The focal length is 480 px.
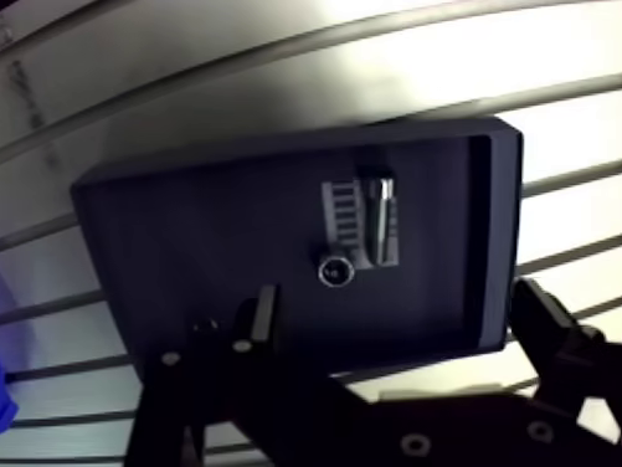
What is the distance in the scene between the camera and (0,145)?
0.726ft

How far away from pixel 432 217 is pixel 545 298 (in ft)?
0.323

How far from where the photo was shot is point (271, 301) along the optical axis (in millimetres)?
152

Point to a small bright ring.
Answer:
[335,267]

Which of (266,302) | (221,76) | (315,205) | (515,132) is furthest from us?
(315,205)

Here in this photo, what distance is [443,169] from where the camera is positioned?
226 mm

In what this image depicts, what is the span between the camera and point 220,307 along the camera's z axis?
26.1 cm

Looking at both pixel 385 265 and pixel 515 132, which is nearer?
pixel 515 132

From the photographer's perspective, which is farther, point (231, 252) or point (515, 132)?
point (231, 252)

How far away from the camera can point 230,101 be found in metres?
0.217

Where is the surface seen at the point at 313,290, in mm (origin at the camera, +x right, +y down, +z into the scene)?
(1, 30, 256)

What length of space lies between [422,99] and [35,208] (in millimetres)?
216

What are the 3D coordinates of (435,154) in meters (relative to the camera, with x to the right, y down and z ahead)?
(0.060, -0.038, 0.223)

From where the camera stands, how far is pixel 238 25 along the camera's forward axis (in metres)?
0.201

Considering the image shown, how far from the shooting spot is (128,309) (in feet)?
0.794

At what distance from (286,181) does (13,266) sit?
0.183 meters

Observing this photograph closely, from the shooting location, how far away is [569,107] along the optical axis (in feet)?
0.714

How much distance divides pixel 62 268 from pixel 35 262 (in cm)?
2.0
